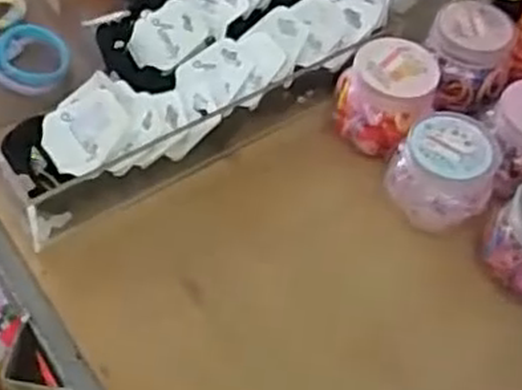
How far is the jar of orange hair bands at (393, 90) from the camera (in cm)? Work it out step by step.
Endpoints: (423, 47), (343, 140)
True size: about 8.0 cm
Size in pixels = sqrt((423 - 343)^2 + (140 - 47)^2) = 123 px
Focal length: about 810 px
Distance from the camera = focal length * true size / size in pixels = 810 * 8.0 / 123 = 52.7 cm
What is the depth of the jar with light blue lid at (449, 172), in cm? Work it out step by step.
Endpoints: (442, 112), (442, 232)
True size: about 7.3 cm
Size in pixels = 232 - 112 = 120 px
Distance from the camera = focal length * true size / size in pixels = 810 * 7.3 / 120 = 49.3 cm
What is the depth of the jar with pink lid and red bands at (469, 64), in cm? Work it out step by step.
Endpoints: (469, 0), (469, 115)
True size: about 7.9 cm
Size in pixels = 115 - 0 = 115 px
Distance from the camera = focal length * true size / size in pixels = 810 * 7.9 / 115 = 55.6 cm
